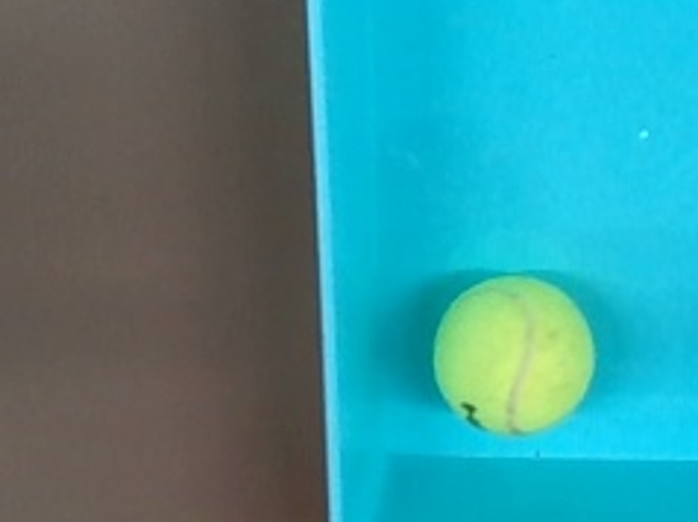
To slip past the ball without contact, should the gripper travel along the left or right part of the frame?
a) right b) left
b
If I flick the ball sideways toward whichever left-or-right border of the image is farthest, does it go right or left?
a) right b) left
b
